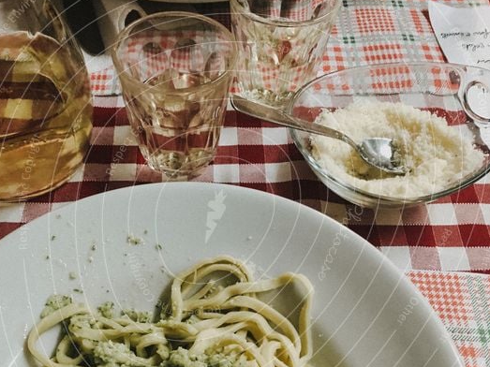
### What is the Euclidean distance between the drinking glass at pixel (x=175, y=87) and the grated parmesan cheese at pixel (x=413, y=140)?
14.6 cm

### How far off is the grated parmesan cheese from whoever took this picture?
53.7 cm

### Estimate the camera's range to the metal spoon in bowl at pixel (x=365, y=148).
53.2 cm

